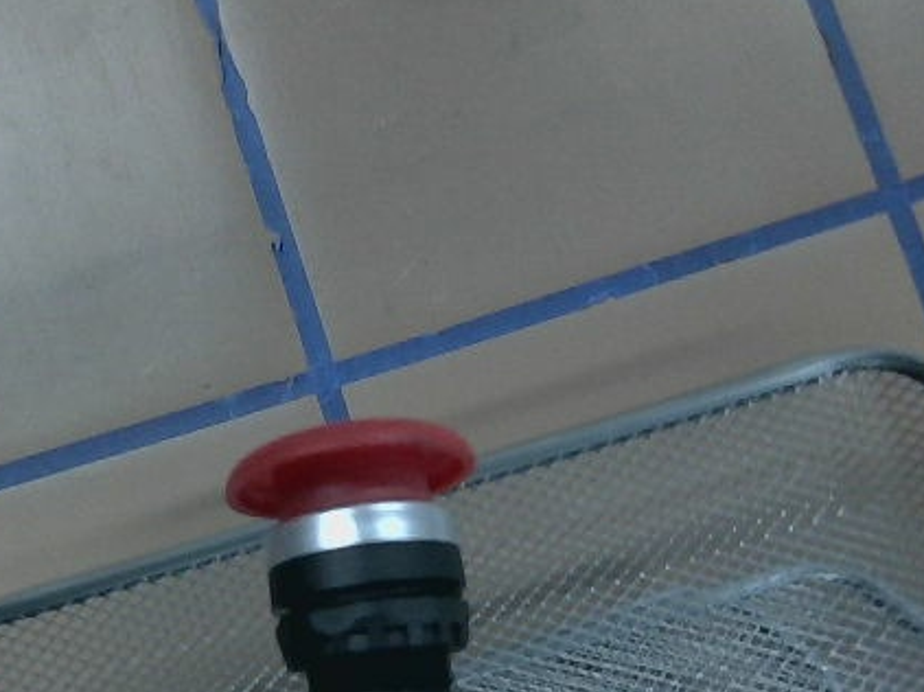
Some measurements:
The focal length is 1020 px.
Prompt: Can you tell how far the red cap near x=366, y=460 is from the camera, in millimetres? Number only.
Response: 160

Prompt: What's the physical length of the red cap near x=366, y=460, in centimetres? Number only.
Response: 3.9

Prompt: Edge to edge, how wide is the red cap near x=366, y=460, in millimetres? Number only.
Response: 13

